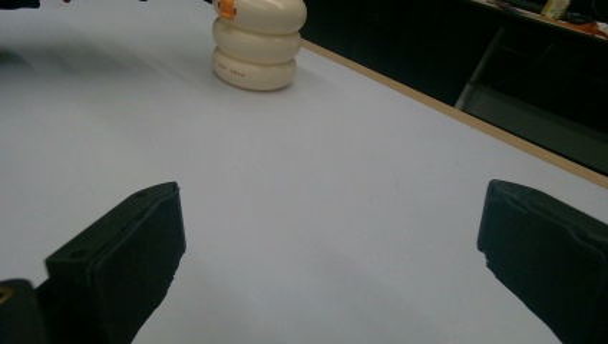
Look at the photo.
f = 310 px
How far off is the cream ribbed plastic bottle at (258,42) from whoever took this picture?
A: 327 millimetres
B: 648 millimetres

A

